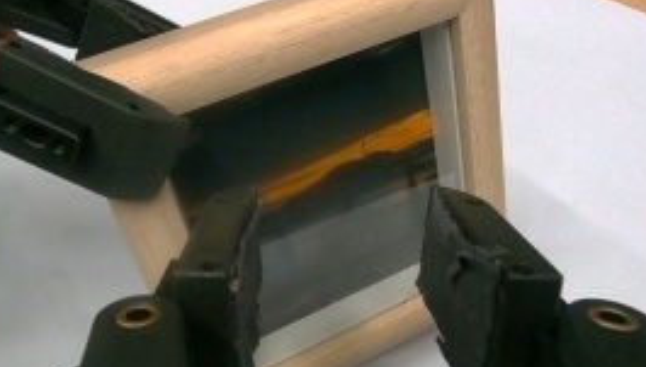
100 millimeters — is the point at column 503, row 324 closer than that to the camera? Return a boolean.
true
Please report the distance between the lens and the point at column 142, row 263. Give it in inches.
That's 5.1 inches.
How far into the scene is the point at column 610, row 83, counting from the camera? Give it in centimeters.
Estimated at 29.8 centimeters.
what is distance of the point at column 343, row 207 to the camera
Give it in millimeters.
That's 164 millimeters.
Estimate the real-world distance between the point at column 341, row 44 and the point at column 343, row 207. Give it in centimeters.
My estimate is 5.0 centimeters.
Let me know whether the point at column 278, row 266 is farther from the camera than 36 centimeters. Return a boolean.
false
